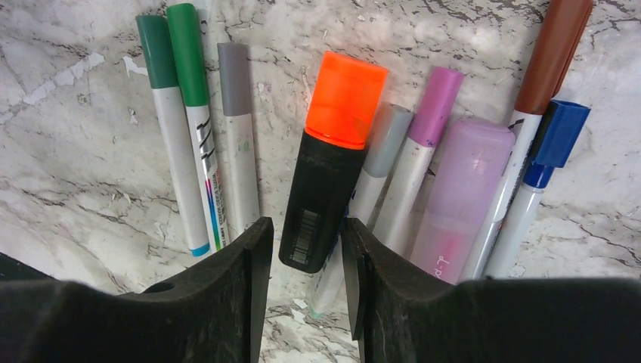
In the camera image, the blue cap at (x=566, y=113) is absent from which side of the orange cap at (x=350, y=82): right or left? Left
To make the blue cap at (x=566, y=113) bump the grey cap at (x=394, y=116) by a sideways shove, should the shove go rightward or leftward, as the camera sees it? Leftward
